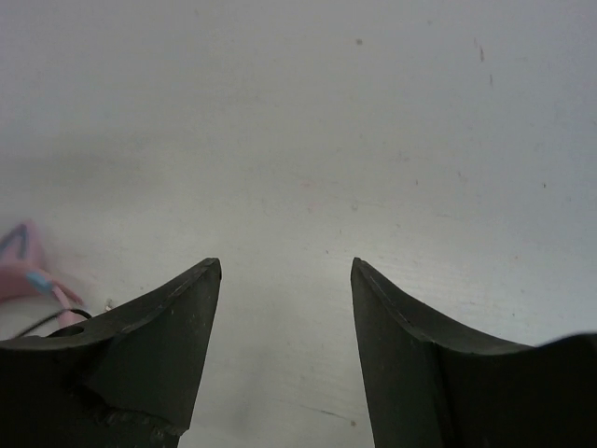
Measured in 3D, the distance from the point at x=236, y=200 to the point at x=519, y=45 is 28.3 cm.
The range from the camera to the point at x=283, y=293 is 22.3 cm.
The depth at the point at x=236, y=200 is 26.6 cm.
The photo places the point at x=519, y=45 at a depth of 31.9 cm.
